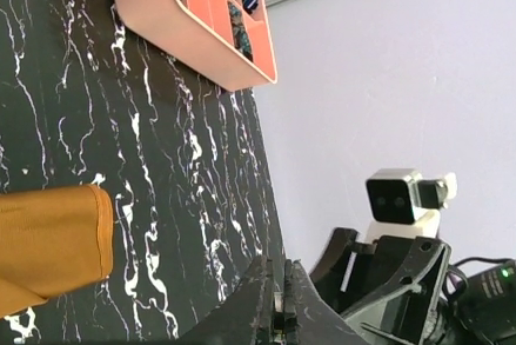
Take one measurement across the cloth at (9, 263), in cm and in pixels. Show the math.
Real size ≈ 8.2 cm
Endpoints: (3, 196), (14, 312)
Apparent size = √((14 - 3)² + (312 - 196)²) = 117 px
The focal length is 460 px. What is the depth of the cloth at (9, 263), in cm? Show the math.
Depth = focal length · real size / apparent size = 460 · 8.2 / 117 = 32.2 cm
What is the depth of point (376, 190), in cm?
38.1
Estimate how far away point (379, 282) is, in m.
0.35
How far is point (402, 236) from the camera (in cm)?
37.1
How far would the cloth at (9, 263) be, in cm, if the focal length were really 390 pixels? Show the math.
Depth = focal length · real size / apparent size = 390 · 8.2 / 117 = 27.3 cm
